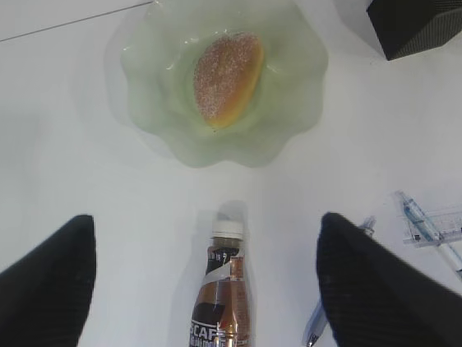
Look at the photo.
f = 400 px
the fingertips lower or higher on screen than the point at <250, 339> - Higher.
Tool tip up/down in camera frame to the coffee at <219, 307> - Down.
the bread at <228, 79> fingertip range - 0.31 meters.
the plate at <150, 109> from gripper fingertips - 0.33 meters.
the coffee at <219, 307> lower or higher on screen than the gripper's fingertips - Lower.
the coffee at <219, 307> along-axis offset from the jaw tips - 0.19 meters.
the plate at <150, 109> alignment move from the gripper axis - 0.06 meters to the left, 0.06 meters down.
